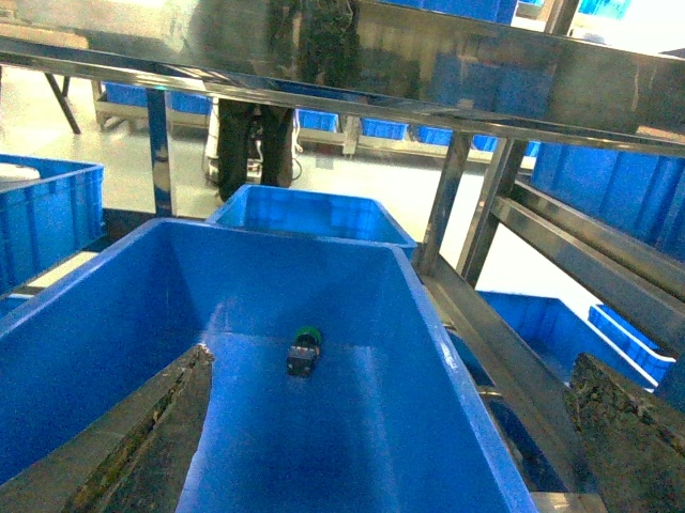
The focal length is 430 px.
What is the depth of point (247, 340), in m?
0.647
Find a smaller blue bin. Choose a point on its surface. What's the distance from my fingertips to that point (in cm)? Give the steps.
Where the fingertips would meet: pixel (386, 363), depth ≈ 10.1 cm
Smaller blue bin: pixel (262, 208), depth ≈ 104.1 cm
Ahead = object depth - fingertip depth = 104.1 - 10.1 = 94.0 cm
Right of the fingertips ≈ -21.6 cm
Down from the fingertips ≈ -16.1 cm
Total distance = sqrt(ahead^2 + right^2 + down^2) = sqrt(94.0^2 + (-21.6)^2 + (-16.1)^2) = 97.8 cm
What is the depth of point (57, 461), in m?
0.066
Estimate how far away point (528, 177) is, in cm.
103.3
